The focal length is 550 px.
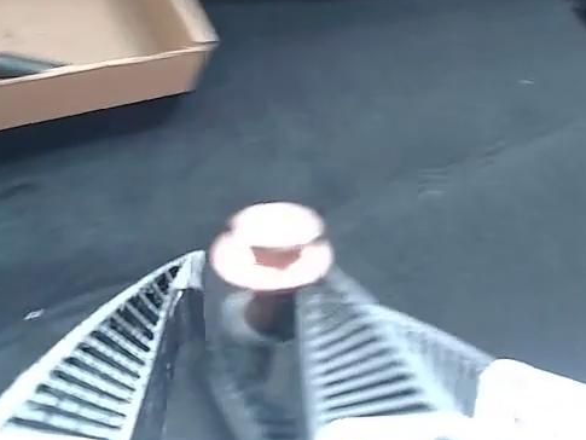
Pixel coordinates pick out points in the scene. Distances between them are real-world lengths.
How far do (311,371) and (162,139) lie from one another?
20.7 cm

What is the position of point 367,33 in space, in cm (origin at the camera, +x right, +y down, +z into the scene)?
(5.1, -12.8, 37.6)

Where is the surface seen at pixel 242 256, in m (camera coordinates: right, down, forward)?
(-0.011, 0.008, 0.113)

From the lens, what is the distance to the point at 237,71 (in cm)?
31.8

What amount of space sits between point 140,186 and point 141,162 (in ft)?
0.05

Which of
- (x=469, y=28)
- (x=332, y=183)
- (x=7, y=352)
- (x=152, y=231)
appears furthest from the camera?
(x=469, y=28)

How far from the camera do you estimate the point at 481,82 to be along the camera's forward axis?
1.298 feet

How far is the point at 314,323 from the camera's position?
104 mm

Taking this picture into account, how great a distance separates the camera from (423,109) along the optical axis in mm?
361

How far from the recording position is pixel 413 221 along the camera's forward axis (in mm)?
315

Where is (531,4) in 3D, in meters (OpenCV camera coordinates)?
(0.197, -0.179, 0.467)

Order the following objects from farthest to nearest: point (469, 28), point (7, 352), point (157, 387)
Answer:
point (469, 28), point (7, 352), point (157, 387)

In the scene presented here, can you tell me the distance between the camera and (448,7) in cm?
42.1

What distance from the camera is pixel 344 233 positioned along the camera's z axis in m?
0.29

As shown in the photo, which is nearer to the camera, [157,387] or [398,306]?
[157,387]

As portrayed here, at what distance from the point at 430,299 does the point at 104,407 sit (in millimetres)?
236

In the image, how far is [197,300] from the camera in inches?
4.63

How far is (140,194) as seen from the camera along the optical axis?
0.849 feet

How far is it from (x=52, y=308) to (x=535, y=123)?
1.105 ft

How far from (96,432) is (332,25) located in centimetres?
33.2

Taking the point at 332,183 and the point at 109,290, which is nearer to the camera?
the point at 109,290

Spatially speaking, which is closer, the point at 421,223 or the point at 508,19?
the point at 421,223

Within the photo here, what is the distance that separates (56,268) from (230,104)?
132 mm
